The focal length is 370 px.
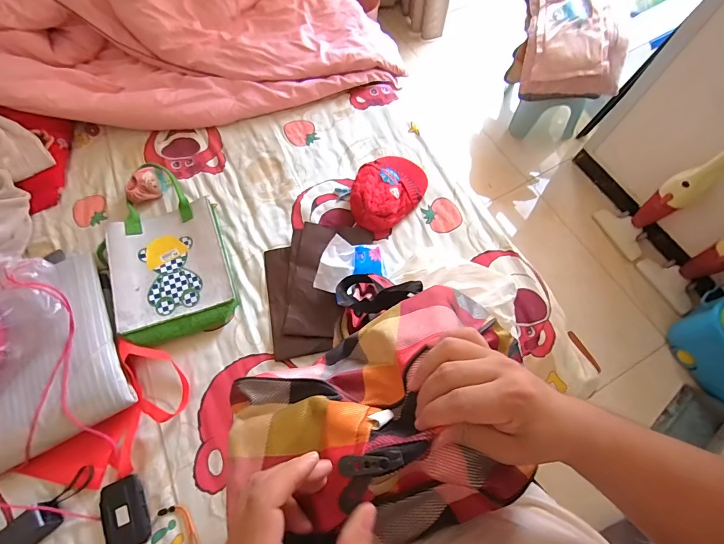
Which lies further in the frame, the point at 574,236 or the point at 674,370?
the point at 574,236

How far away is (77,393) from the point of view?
72.6 cm

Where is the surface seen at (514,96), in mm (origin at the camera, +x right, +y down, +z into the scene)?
(709, -815, 1721)

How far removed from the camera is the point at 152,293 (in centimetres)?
83.2

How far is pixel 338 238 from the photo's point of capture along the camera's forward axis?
0.812 m

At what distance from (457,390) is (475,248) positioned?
2.331 ft

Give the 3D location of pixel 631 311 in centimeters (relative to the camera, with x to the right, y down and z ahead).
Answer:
(100.4, 14.6, 137.8)

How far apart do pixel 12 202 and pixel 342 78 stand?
899 millimetres

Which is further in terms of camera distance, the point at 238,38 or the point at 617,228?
the point at 617,228

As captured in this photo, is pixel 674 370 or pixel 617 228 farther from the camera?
pixel 617 228

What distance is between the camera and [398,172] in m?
0.966

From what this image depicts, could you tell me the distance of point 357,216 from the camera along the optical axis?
36.06 inches

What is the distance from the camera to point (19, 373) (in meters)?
0.732

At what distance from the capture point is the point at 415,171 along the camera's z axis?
3.217 feet

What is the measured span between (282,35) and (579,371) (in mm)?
1190

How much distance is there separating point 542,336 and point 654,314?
84.0 centimetres

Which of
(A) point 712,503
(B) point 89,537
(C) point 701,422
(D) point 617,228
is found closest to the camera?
(A) point 712,503

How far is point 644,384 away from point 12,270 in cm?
178.8

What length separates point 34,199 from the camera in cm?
92.9

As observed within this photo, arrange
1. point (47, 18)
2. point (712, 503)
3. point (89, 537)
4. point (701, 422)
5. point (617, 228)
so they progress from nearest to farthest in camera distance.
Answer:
point (712, 503) → point (89, 537) → point (47, 18) → point (701, 422) → point (617, 228)

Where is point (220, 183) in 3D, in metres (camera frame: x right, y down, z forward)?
(-0.377, -0.235, 0.986)

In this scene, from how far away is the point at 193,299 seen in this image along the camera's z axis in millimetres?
840

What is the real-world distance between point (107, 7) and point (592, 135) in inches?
73.08
